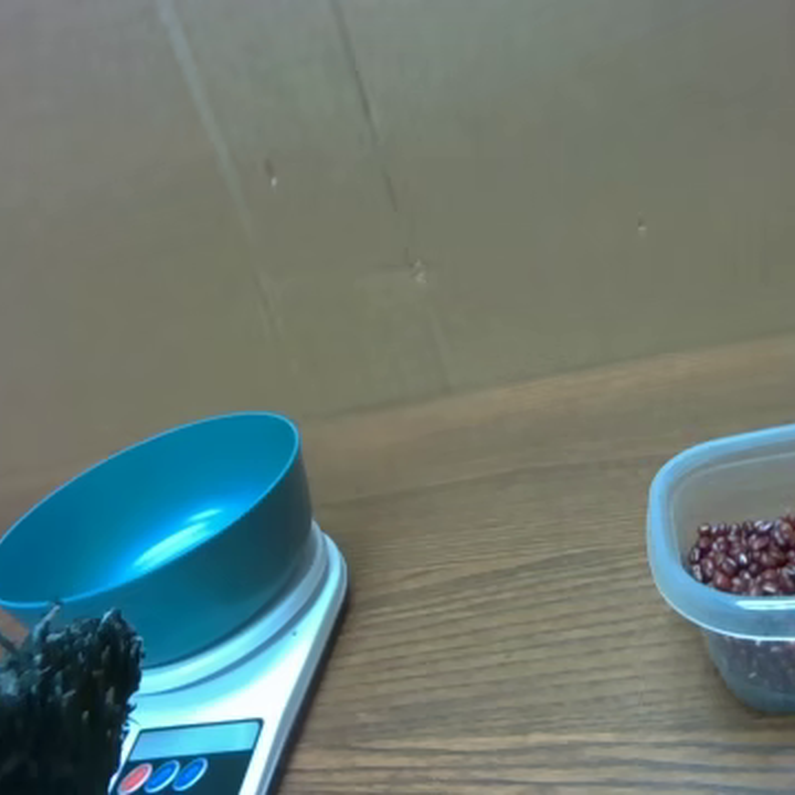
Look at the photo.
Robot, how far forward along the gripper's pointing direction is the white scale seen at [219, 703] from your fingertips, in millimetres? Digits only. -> 176
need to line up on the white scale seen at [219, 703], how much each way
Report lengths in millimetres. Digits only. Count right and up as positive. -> (-131, -205)
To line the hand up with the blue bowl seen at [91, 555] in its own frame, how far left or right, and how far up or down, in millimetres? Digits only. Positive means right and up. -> (-237, -190)
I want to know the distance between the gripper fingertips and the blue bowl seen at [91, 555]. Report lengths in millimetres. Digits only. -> 406
